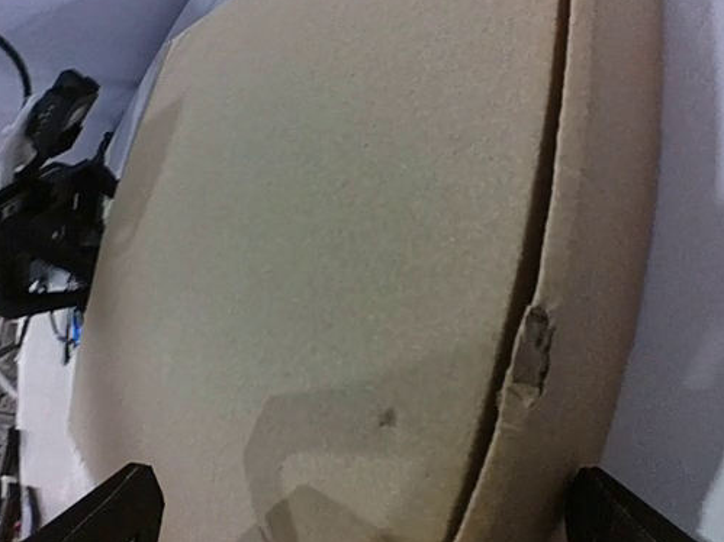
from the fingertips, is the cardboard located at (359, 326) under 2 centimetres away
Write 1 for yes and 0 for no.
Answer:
0
